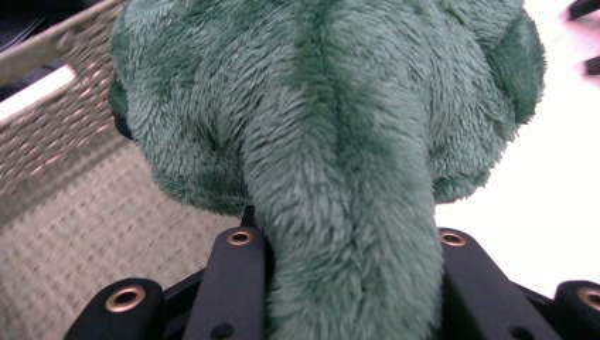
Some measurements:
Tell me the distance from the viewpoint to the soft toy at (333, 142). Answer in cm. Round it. 7 cm from the camera.
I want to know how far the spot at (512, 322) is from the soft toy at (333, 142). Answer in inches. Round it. Roughly 2 in in a straight line.
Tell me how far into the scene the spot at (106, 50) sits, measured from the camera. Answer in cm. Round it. It's 28 cm away.
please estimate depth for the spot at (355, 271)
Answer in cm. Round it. Close to 6 cm.
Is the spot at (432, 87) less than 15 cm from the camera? Yes
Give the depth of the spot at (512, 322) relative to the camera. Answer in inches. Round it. The camera is 2 in from the spot at (512, 322).
